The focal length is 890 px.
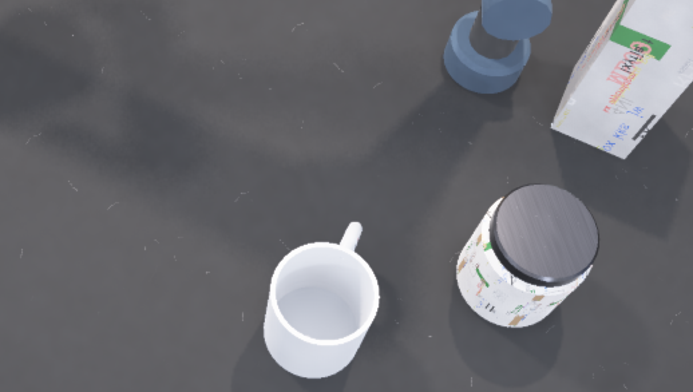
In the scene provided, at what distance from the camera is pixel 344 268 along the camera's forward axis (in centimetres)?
64.5

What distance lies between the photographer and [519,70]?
0.781 metres

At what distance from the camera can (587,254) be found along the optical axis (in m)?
0.632

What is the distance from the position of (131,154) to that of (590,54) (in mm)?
388

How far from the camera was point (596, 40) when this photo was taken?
0.759 meters

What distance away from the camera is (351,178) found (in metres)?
0.744

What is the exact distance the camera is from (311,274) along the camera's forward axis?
2.194 feet

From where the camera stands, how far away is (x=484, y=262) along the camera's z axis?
2.126 feet

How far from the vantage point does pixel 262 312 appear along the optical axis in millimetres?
681

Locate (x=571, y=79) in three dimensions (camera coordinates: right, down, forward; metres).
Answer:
(0.197, -0.102, 0.801)

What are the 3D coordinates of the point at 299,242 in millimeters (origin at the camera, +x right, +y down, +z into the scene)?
(-38, 38, 712)

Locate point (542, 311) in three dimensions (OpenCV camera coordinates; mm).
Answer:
(144, 85, 670)

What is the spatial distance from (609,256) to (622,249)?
14 millimetres

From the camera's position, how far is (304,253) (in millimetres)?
625
